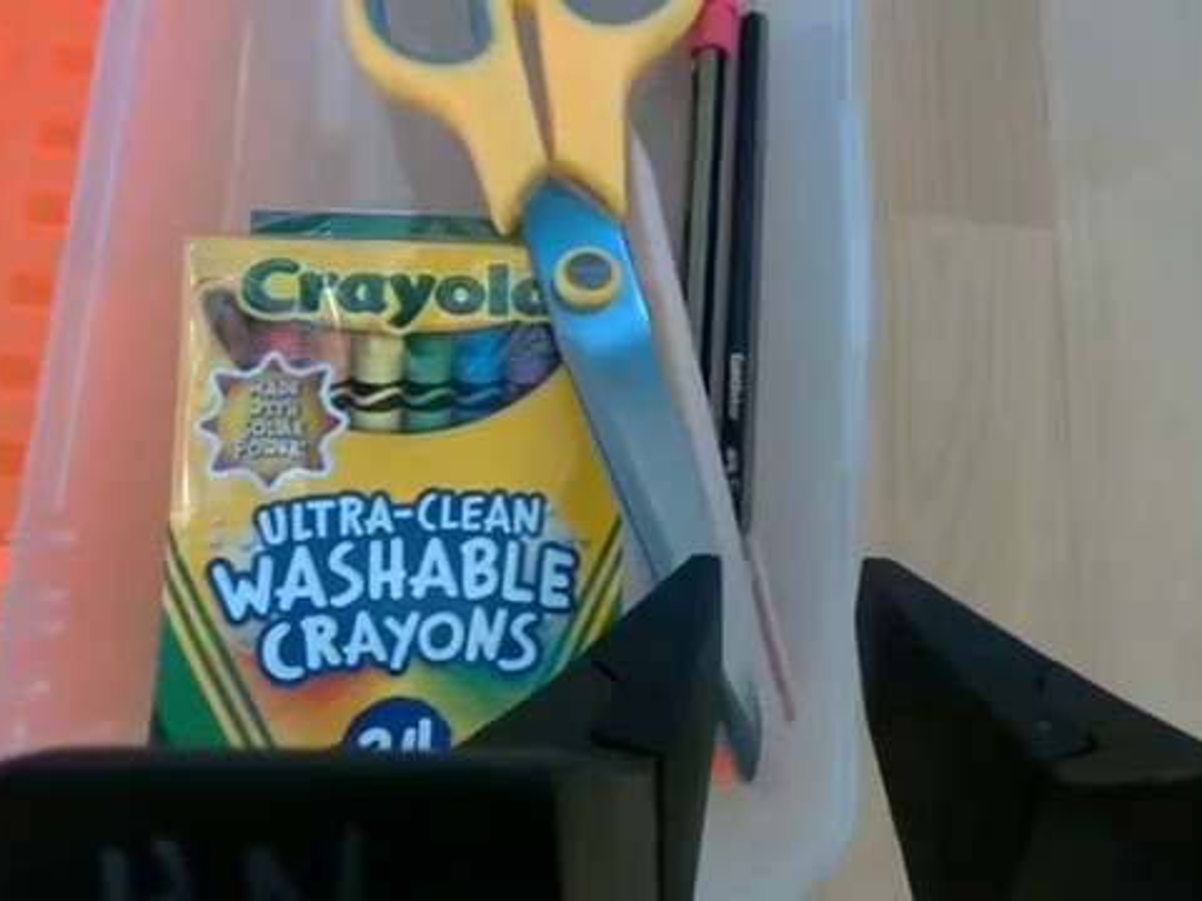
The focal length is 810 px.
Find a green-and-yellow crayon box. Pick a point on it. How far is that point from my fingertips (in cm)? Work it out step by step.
Where the fingertips would meet: at (793, 600), depth ≈ 11.0 cm
Green-and-yellow crayon box: at (396, 541), depth ≈ 12.6 cm
Ahead = object depth − fingertip depth = 12.6 − 11.0 = 1.6 cm
Right of the fingertips ≈ -6.0 cm
Down from the fingertips ≈ -0.6 cm
Distance = √(ahead² + right² + down²) = √(1.6² + (-6.0)² + (-0.6)²) = 6.2 cm
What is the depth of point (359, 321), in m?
0.132
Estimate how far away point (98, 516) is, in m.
0.134
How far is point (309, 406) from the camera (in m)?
0.128
